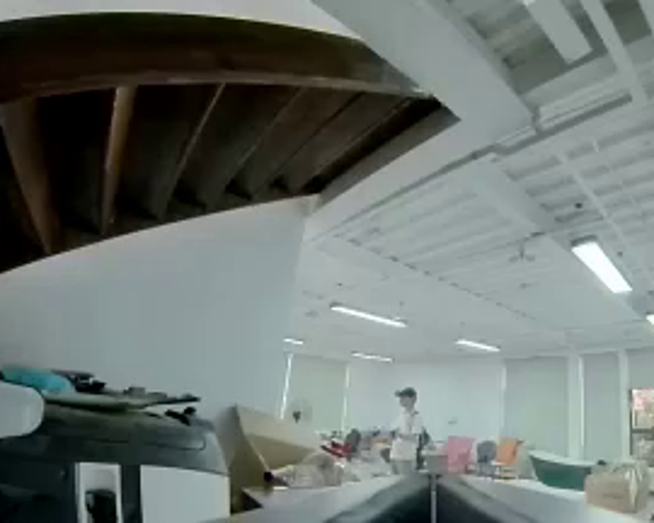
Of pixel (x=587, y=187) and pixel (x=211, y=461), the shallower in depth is pixel (x=211, y=461).
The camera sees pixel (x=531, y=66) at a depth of 1.26m.
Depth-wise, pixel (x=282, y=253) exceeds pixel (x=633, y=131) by 0.96m.
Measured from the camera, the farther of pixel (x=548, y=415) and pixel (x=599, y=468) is pixel (x=548, y=415).
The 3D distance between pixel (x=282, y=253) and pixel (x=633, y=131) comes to 2.16m.
